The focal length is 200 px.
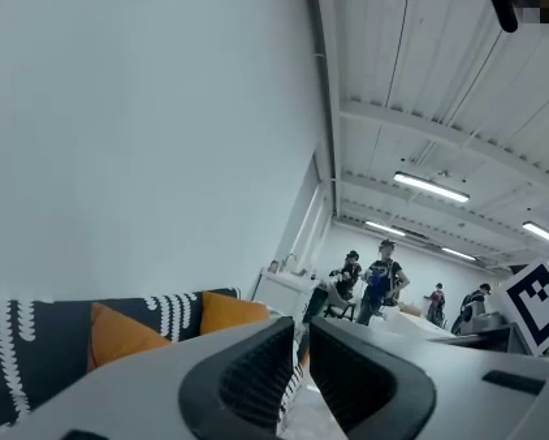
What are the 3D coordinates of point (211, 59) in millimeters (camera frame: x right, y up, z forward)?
(-273, 645, 664)

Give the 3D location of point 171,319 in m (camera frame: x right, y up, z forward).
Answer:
(-0.464, -0.432, 0.781)

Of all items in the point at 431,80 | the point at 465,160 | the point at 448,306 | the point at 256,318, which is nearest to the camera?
the point at 256,318

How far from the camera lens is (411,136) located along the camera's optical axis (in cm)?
201.5

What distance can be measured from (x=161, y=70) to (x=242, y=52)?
46.2 centimetres

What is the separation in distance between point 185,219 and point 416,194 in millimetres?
3688

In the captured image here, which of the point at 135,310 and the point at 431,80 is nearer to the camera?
the point at 135,310

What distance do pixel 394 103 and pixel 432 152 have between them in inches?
37.99

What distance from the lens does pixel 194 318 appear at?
0.912 metres

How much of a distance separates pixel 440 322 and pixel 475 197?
376.7 cm

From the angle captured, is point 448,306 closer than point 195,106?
No

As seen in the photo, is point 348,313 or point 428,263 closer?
point 348,313

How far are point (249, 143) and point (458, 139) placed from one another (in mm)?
2161

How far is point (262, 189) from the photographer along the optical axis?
1410 millimetres

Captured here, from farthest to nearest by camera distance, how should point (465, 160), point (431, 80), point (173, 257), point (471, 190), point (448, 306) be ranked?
1. point (448, 306)
2. point (471, 190)
3. point (465, 160)
4. point (431, 80)
5. point (173, 257)

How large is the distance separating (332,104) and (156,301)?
230.5 cm

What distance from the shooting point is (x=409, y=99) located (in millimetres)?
1575

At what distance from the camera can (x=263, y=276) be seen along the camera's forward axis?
182.8 cm

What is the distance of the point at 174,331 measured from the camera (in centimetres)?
78.8

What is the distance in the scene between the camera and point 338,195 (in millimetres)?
4517

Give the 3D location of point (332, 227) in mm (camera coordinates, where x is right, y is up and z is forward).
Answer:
(1622, -204, 5373)

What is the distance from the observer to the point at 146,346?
1.573 ft

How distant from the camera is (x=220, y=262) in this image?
118.6 centimetres
